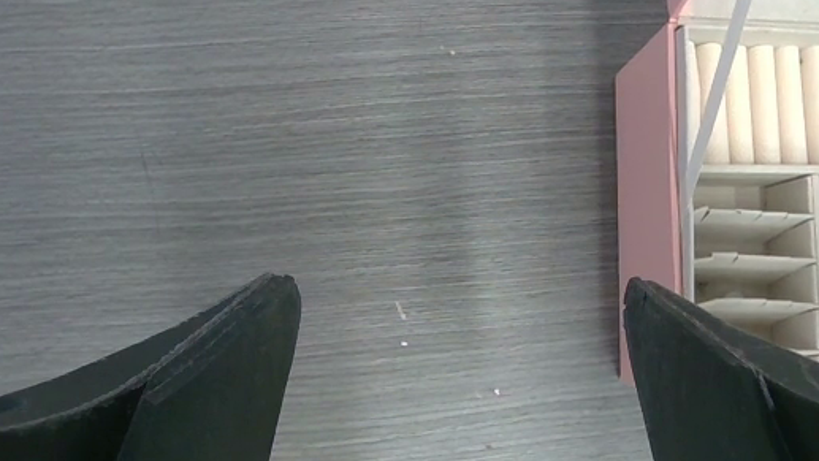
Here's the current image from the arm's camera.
Q1. How far is the case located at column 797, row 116 laterally from where the fingertips are in metres?
A1. 0.157 m to the right

Q2. The case — how far ahead of the fingertips along the approach axis in metres?
A2. 0.138 m

